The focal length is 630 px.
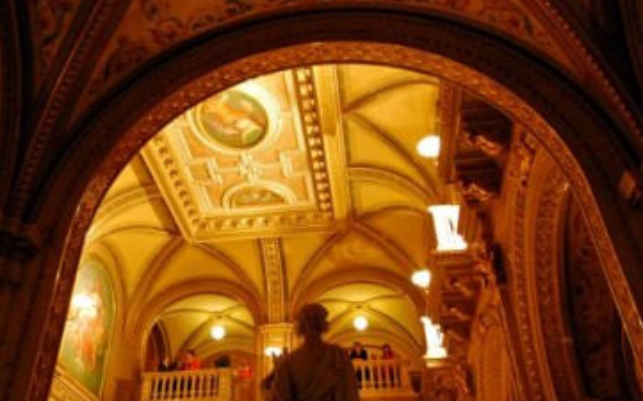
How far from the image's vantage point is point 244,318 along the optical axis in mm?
14814

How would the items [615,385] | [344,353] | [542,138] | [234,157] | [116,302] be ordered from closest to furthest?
[344,353], [542,138], [615,385], [234,157], [116,302]

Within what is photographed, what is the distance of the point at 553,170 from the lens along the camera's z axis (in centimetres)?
533

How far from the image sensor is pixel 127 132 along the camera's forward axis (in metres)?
4.65

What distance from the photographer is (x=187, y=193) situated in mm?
10674

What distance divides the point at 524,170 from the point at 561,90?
5.02 feet

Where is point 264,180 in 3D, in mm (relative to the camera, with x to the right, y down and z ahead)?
(-973, -337, 10500)

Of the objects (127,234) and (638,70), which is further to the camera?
(127,234)

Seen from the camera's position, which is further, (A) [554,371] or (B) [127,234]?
(B) [127,234]

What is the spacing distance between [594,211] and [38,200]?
11.8 ft

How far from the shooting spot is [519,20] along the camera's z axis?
15.0 ft

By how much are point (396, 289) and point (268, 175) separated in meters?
3.89

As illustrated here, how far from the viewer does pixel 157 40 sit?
4894 mm

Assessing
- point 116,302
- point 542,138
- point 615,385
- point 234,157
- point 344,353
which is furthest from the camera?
point 116,302

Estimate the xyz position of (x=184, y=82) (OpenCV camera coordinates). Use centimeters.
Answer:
(-107, -92, 482)

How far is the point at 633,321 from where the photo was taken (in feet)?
11.3

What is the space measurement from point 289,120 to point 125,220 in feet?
12.7

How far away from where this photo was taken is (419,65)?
482 cm

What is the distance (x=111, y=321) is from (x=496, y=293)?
768 centimetres

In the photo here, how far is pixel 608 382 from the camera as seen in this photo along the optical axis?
5.67 m

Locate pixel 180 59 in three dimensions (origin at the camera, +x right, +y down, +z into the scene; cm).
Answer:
(-113, -112, 493)

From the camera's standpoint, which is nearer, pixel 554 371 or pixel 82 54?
pixel 82 54

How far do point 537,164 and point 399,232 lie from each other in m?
6.57
